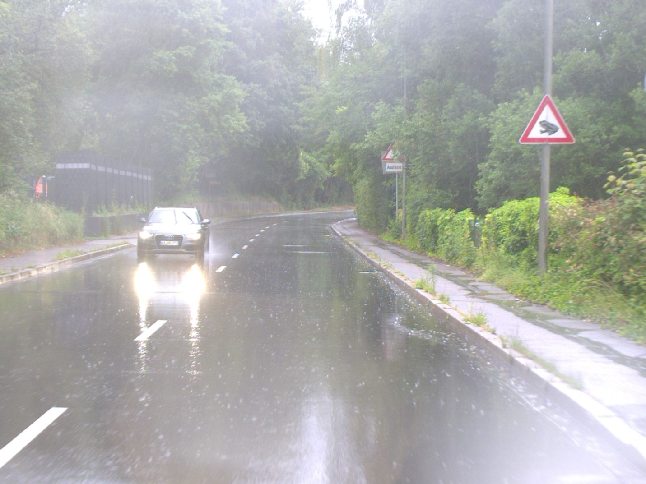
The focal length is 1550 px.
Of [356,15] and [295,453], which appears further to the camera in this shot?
[356,15]

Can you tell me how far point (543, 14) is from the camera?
43906mm

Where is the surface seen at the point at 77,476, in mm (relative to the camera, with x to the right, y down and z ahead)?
(-1386, 1317, 8750)

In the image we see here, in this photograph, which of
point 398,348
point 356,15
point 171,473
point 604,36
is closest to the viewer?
point 171,473

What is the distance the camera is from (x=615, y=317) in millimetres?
18566

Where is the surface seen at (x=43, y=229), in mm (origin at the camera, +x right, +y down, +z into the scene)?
(-7742, -347, 42750)

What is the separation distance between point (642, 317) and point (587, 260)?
15.8ft

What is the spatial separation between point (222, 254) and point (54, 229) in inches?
194

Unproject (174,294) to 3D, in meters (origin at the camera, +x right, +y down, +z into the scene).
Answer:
(-4.18, 1.48, 43.52)

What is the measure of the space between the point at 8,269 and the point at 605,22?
17.3 meters

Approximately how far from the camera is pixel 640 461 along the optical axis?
933cm

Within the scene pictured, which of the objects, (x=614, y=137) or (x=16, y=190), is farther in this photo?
(x=16, y=190)

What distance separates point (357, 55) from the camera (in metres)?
71.4

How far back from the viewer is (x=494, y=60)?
46.6 metres

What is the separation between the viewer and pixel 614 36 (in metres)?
38.6

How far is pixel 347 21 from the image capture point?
70466 mm

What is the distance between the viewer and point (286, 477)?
8.84 metres

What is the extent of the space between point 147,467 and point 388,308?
5479 cm

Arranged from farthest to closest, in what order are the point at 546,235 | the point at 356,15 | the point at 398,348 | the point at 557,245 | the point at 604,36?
1. the point at 356,15
2. the point at 398,348
3. the point at 604,36
4. the point at 546,235
5. the point at 557,245

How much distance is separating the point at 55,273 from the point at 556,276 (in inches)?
544

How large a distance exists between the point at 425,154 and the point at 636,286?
3147 cm

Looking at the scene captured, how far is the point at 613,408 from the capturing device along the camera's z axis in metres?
11.2

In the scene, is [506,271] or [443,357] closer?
[506,271]
